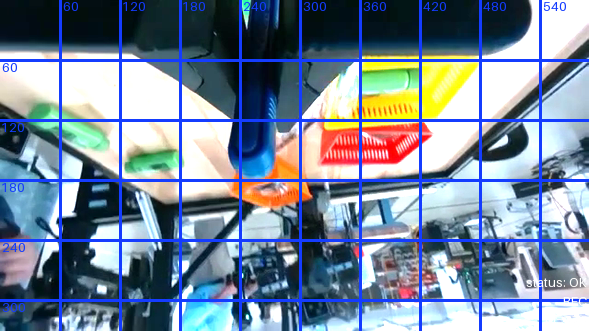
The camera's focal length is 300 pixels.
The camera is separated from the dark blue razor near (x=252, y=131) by 0.07m.
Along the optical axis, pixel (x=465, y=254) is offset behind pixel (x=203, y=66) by 4.15m.
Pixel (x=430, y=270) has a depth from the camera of 4.17m.
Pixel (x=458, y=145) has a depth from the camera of 0.66m.
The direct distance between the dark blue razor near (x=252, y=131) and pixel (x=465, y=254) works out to 5.00m.
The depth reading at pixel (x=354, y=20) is 0.04m.
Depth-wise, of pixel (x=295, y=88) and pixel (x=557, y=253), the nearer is pixel (x=295, y=88).
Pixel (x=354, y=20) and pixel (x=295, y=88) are 0.04m apart.
